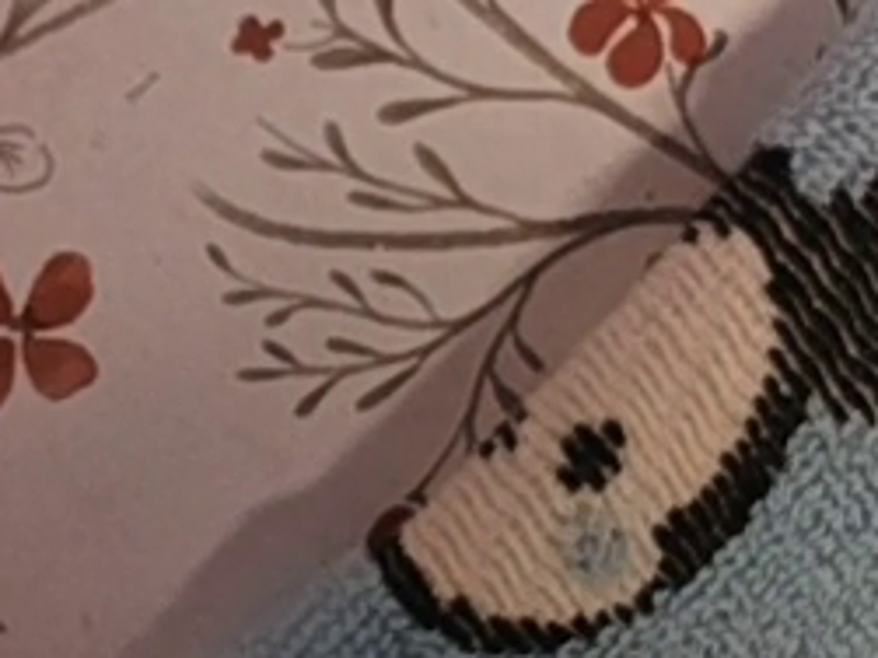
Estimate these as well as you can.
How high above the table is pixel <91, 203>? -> 0.0 centimeters
